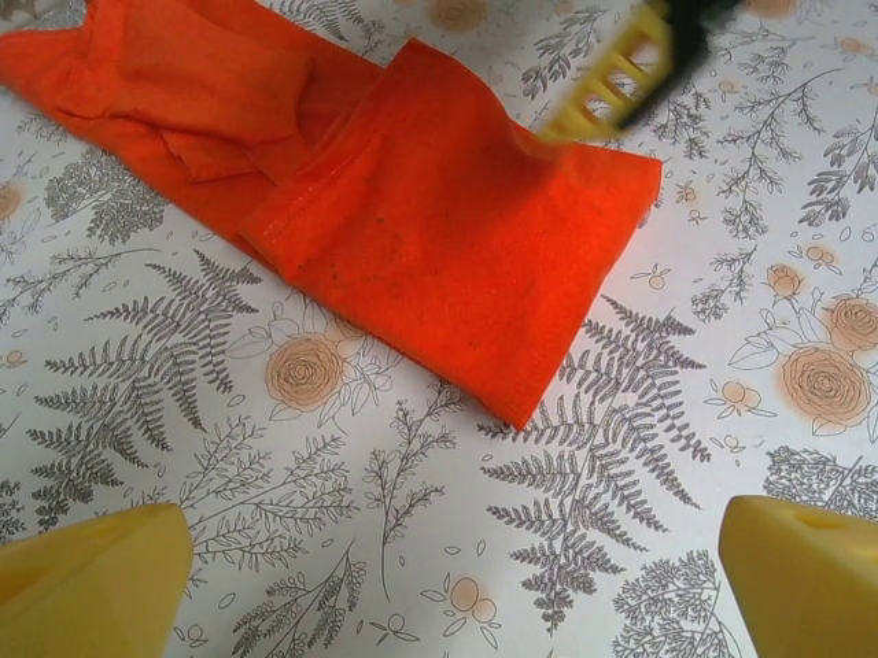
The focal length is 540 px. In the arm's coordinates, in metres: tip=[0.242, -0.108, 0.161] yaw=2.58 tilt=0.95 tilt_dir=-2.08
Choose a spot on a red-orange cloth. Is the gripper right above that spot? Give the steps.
Red-orange cloth: pixel (388, 188)
Where the gripper would land: (478, 577)
Offset right in the picture ≈ -0.041 m
Offset up in the picture ≈ 0.194 m
Picture right, in the arm's axes = (cos(yaw), sin(yaw)) = (cos(2.58), sin(2.58)) = (-0.846, 0.533)
Picture up, in the arm's axes = (-sin(yaw), cos(yaw)) = (-0.533, -0.846)
Move = offset right × picture right + offset up × picture up = -0.041 × (-0.846, 0.533) + 0.194 × (-0.533, -0.846) = (-0.069, -0.186) m
Target = tip + move = (0.242, -0.108) + (-0.069, -0.186) = (0.173, -0.294) m
Distance to move = √((-0.069)² + (-0.186)²) = 0.198 m
Lined up (within 0.02 m)? 0.198 ≥ 0.02, so no
